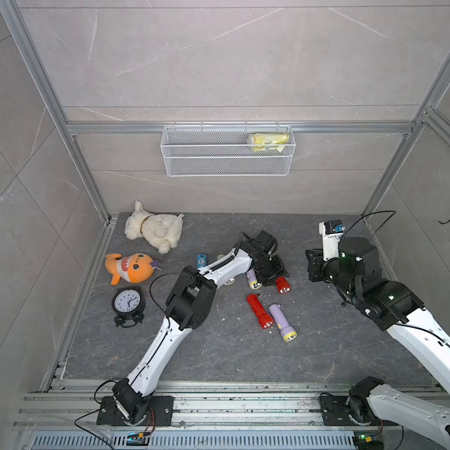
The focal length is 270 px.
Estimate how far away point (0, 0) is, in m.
0.675
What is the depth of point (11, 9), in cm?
68.5
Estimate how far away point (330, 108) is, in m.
0.905
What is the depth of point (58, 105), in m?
0.873
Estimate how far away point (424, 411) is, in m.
0.521
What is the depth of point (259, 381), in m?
0.809
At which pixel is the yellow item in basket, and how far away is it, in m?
(265, 141), 0.862 m
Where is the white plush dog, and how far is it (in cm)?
(164, 231), 104.1 cm
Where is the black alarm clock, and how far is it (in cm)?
(128, 302), 93.6 cm
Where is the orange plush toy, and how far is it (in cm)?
(134, 267), 95.3 cm
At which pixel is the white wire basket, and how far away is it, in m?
(248, 150), 0.910 m
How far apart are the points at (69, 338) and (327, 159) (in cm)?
112.5
